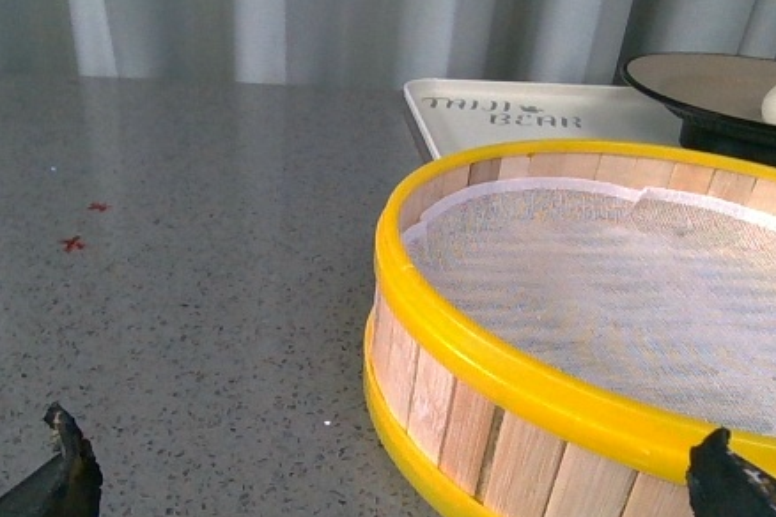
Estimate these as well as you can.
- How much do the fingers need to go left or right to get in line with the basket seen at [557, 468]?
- 5cm right.
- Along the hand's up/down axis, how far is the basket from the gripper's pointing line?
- 6cm down.
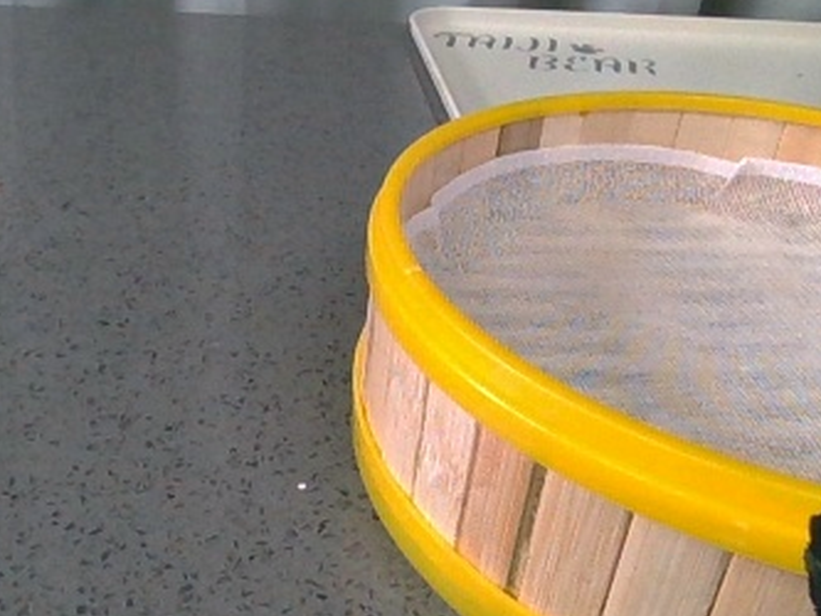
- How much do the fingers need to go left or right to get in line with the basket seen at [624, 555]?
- 5cm right.
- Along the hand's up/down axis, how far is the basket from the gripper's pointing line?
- 6cm down.
